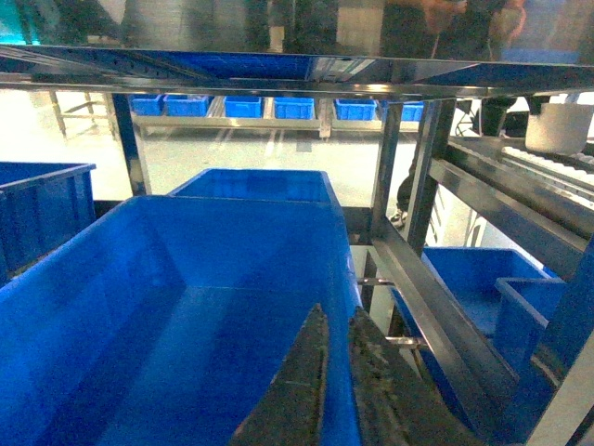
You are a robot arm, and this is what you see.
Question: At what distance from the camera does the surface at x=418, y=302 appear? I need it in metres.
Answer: ~0.687 m.

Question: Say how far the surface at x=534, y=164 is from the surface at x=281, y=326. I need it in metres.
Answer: ~0.706 m.

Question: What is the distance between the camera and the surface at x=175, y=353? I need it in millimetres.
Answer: ~499 mm.

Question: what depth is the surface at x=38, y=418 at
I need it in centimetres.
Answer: ~37.1 cm.

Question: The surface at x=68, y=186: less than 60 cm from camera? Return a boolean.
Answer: False

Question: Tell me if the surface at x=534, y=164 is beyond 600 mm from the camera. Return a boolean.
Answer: True

